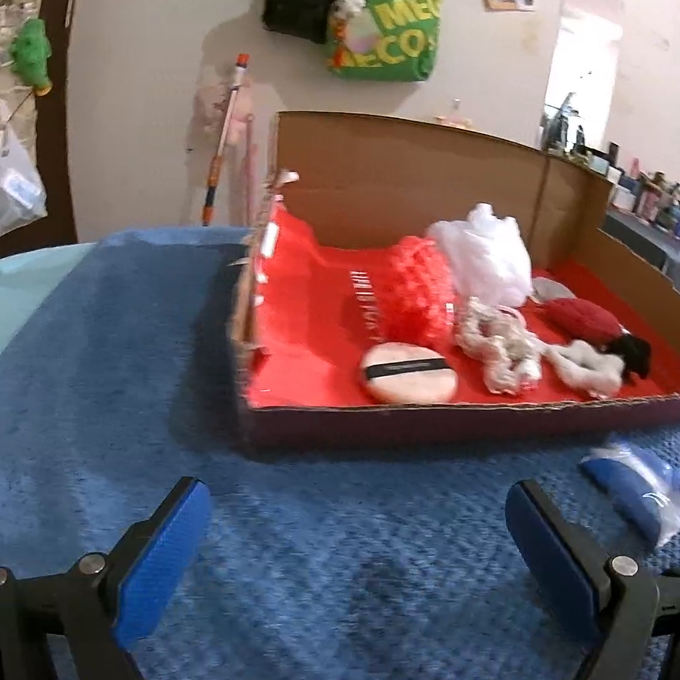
Need the farther of the red yarn ball @ x=416, y=298 and the blue towel @ x=357, y=627 from the camera. Answer: The red yarn ball
Determine the physical width of the red yarn ball @ x=416, y=298. No need to be exact. Write numbers in words. Answer: Five centimetres
